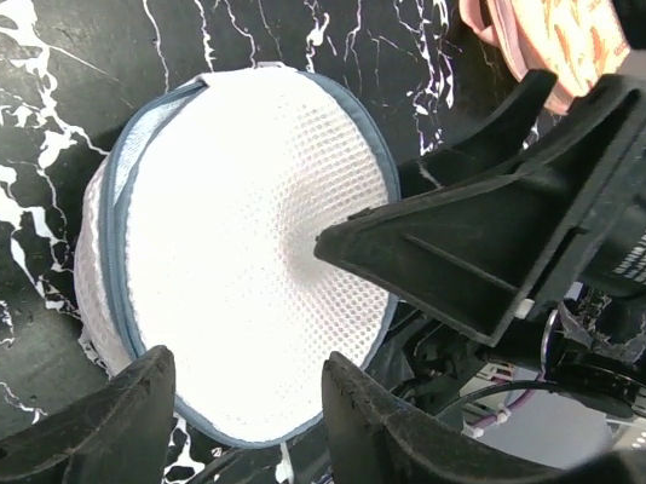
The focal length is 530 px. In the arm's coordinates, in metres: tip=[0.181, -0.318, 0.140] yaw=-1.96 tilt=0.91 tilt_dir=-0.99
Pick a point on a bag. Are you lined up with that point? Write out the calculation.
Bag: at (553, 35)
Going straight down, the gripper lands at: (149, 319)
Error right in the image ≈ 0.323 m
Error up in the image ≈ 0.166 m
Image right, in the arm's axes = (cos(yaw), sin(yaw)) = (cos(-1.96), sin(-1.96)) = (-0.379, -0.925)
Image up, in the arm's axes = (-sin(yaw), cos(yaw)) = (0.925, -0.379)
Move = error right · image right + error up · image up = 0.323 · (-0.379, -0.925) + 0.166 · (0.925, -0.379) = (0.031, -0.362) m
Target = tip + move = (0.181, -0.318) + (0.031, -0.362) = (0.212, -0.680) m
Distance to move = √(0.031² + (-0.362)²) = 0.363 m
Lined up (within 0.02 m)? 0.363 ≥ 0.02, so no
